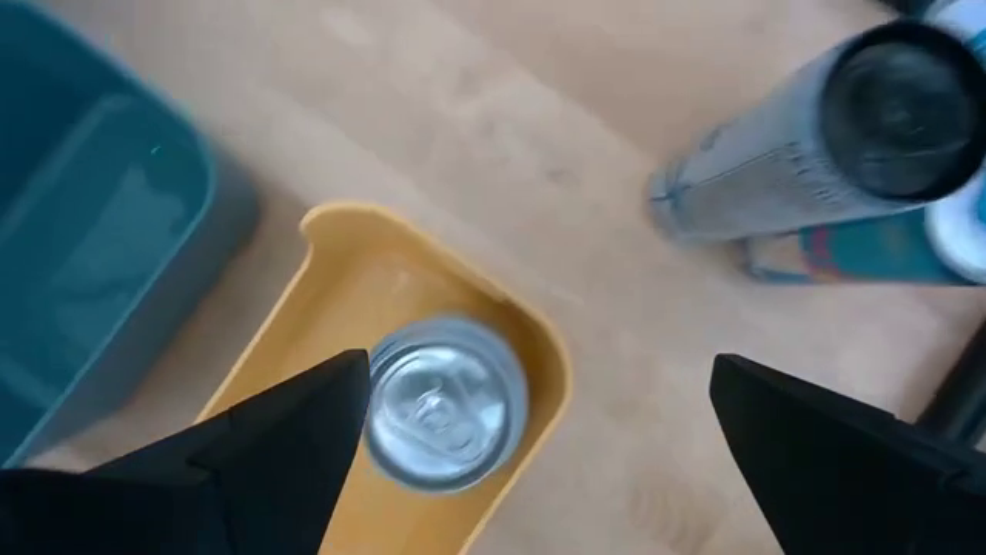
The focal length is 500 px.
Alignment to the silver can at (447, 415), two components please: lateral and vertical. Use metres. -> left 0.027 m, then down 0.048 m
Say which of the orange tray at (378, 279) and the silver-and-blue soda can at (857, 145) is closer to the gripper's fingertips. -> the silver-and-blue soda can
Along the approach vector, what's the offset from the TCP to the silver can at (447, 415)? Use metres. -> 0.049 m
